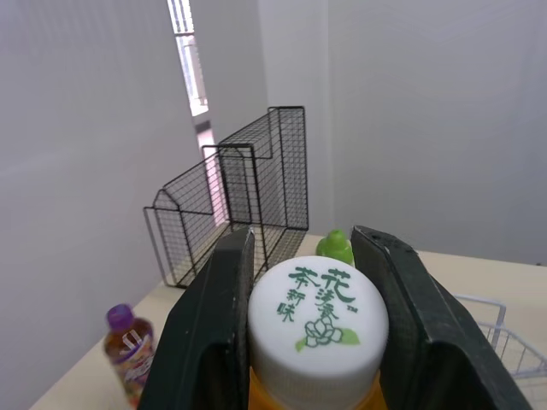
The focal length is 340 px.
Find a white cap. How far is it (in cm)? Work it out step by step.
Position in the image: (318, 315)
Endpoints: (249, 333), (387, 333)
Size in pixels = 387 - 249 = 138 px
True size ≈ 2.8 cm
Depth = focal length · true size / size in pixels = 340 · 2.8 / 138 = 6.9 cm
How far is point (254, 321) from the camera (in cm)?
7.1
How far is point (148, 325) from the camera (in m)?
0.420
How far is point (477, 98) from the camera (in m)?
0.832
